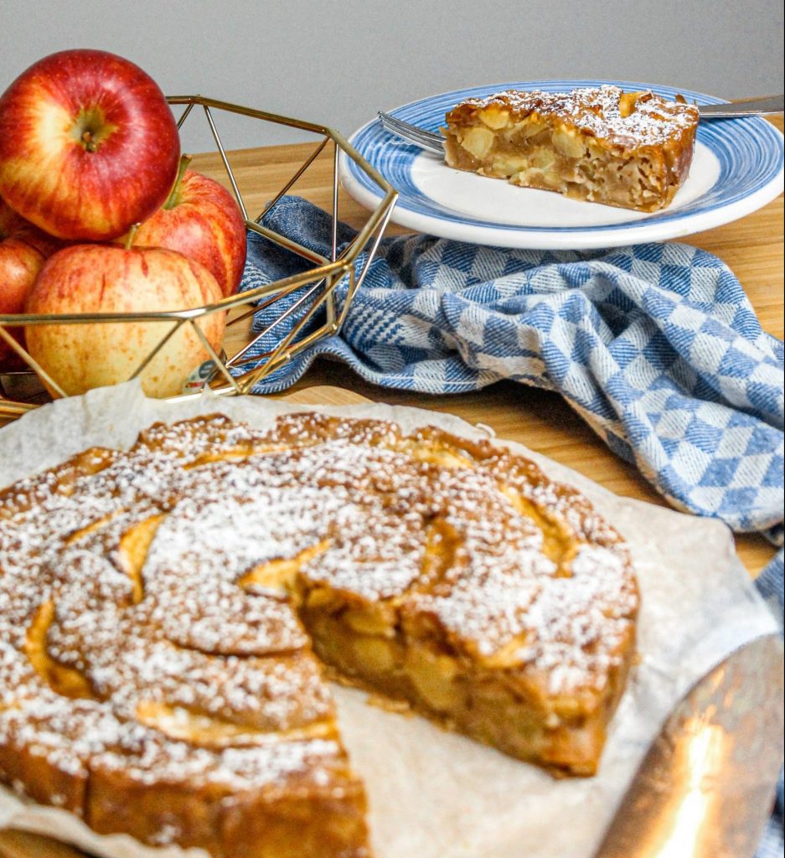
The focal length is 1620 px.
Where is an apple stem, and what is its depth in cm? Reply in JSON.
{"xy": [178, 183], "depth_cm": 63.4}
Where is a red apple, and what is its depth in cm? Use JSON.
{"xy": [121, 338], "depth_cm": 58.4}
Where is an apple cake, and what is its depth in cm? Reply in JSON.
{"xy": [578, 142], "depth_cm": 72.1}
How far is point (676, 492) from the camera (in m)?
0.570
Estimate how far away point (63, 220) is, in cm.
59.4
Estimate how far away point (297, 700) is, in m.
0.488
